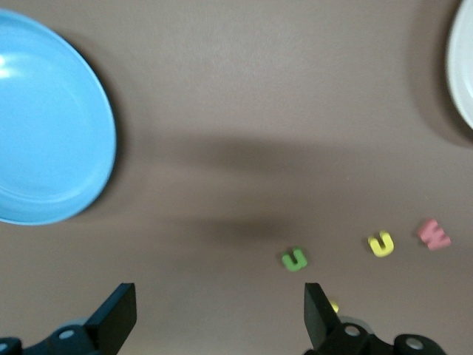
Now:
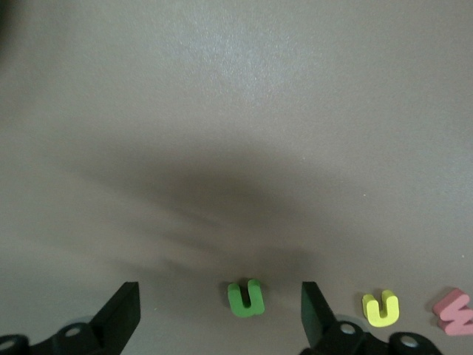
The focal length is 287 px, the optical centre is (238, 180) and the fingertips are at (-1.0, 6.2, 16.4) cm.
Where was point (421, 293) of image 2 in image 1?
[406, 226]
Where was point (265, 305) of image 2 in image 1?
[307, 260]
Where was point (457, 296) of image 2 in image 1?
[429, 223]
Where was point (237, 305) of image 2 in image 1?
[289, 264]
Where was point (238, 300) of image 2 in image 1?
[289, 261]
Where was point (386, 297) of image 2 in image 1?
[383, 235]
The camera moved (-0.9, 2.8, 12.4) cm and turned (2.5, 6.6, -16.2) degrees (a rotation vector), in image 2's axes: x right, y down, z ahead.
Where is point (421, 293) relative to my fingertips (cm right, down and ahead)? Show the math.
In image 1: (406, 226)
Lens distortion: small
Without the rotation = (406, 226) rotated by (-2.5, -6.6, 16.2) degrees = (346, 275)
Disparity in x = 346 - 421 = -75 px
Pixels from centre = 346 - 238 = 108 px
Depth = (focal length × move right - pixels from centre × move ahead) / disparity = (287 × (-0.9) - 108 × 12.4) / (-75) = (-258.3 - 1339.2) / (-75) = -1597.5 / (-75) = 21.3 cm
Right of the camera = (x - centre x) × depth / focal length = (421 - 238) × 21.3 / 287 = 13.6 cm
Down from the camera = (y - centre y) × depth / focal length = (293 - 180) × 21.3 / 287 = 8.4 cm
Offset = (right, down, depth) - fingertips = (13.6, 8.4, 21.3) - (-1.0, 6.2, 16.4) = (14.6, 2.2, 4.9) cm
If I closed now, would that point be between the fingertips? no
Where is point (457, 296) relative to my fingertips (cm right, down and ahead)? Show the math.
In image 1: (429, 223)
Lens distortion: small
Without the rotation = (429, 223) rotated by (-2.5, -6.6, 16.2) degrees = (367, 277)
Disparity in x = 367 - 457 = -90 px
Pixels from centre = 367 - 238 = 129 px
Depth = (focal length × move right - pixels from centre × move ahead) / disparity = (287 × (-0.9) - 129 × 12.4) / (-90) = (-258.3 - 1599.6) / (-90) = -1857.9 / (-90) = 20.6 cm
Right of the camera ≈ 15.8 cm
Down from the camera ≈ 8.5 cm
Offset = (right, down, depth) - fingertips = (15.8, 8.5, 20.6) - (-1.0, 6.2, 16.4) = (16.8, 2.3, 4.2) cm
If I closed now, would that point be between the fingertips? no
